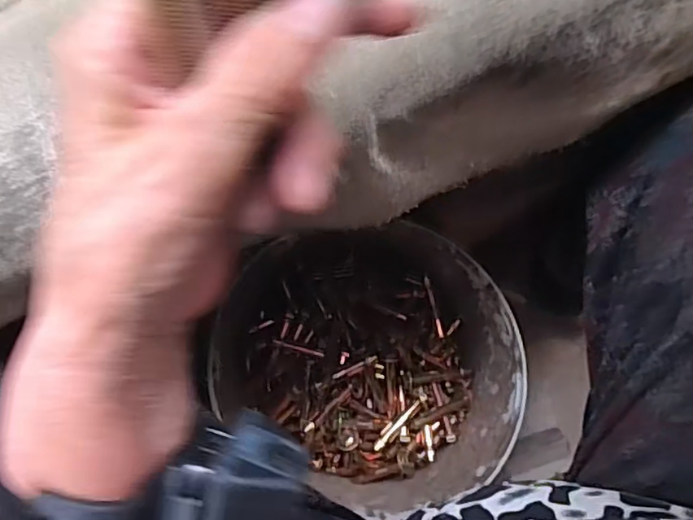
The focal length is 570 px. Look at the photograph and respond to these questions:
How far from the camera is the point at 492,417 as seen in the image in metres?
0.513

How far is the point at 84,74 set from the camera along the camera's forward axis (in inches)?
4.81

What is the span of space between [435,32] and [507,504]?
0.227m

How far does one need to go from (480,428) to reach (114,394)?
0.434m

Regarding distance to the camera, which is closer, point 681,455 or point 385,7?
point 385,7

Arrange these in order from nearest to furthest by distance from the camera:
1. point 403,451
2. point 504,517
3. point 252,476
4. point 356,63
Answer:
point 252,476
point 356,63
point 504,517
point 403,451

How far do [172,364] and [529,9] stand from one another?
0.585ft

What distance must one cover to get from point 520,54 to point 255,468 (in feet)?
0.589

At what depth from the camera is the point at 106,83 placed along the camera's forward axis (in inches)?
4.90

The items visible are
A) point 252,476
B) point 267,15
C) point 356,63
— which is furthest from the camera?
point 356,63

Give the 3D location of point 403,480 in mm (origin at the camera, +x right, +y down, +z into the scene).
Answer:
(49, 206, 552)

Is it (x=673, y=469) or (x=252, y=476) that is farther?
(x=673, y=469)

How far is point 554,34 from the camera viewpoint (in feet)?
0.756

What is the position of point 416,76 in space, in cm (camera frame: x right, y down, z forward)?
(2.4, -6.8, 22.0)

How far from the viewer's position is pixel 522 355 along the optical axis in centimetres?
47.9

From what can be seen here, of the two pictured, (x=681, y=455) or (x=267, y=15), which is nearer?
(x=267, y=15)

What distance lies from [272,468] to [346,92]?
132 mm

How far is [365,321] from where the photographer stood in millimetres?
556

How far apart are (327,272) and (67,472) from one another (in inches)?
17.16

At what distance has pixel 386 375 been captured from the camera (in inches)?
22.02

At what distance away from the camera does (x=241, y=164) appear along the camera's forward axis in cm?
12.9

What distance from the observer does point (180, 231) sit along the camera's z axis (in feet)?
0.418

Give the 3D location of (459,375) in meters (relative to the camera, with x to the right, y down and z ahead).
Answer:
(0.101, 0.110, 0.572)
